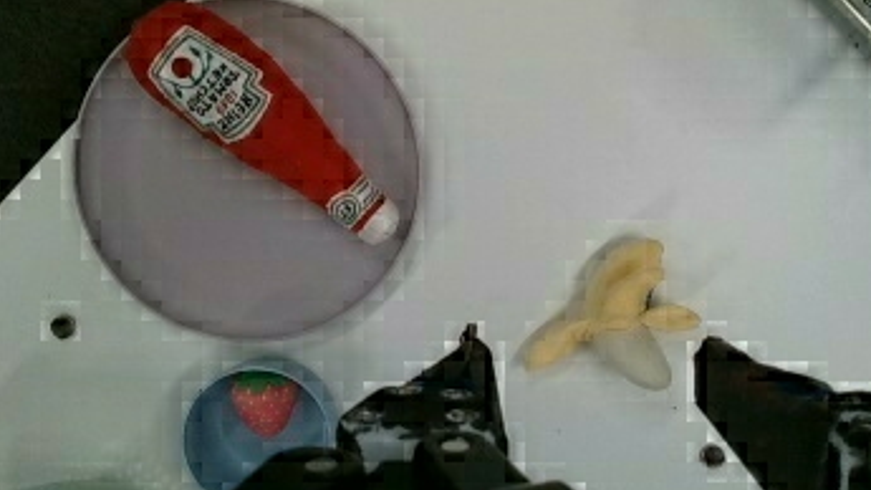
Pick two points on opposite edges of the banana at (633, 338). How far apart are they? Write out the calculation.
Actual span: about 8.4 cm
Edges: (586, 298), (670, 370)
Span in pixels = sqrt((670 - 586)^2 + (370 - 298)^2) = 111 px
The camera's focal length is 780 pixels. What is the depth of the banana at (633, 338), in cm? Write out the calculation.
Depth = focal length * actual span / span in pixels = 780 * 8.4 / 111 = 59.0 cm
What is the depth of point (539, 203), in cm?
59.6
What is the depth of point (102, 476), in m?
0.598
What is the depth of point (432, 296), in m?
0.598
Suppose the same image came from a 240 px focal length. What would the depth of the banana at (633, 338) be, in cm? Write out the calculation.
Depth = focal length * actual span / span in pixels = 240 * 8.4 / 111 = 18.2 cm
